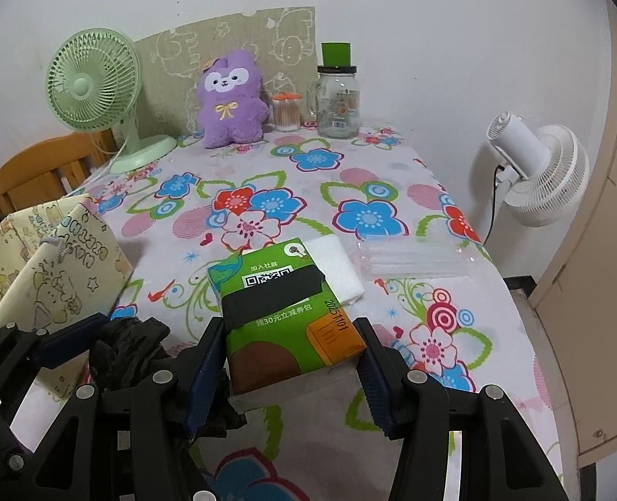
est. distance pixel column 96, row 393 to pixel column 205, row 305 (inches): 6.2
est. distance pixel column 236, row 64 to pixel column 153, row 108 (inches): 10.1
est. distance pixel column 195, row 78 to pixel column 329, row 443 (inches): 27.3
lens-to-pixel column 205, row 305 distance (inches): 8.3
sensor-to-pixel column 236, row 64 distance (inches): 17.9
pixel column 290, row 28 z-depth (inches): 17.5
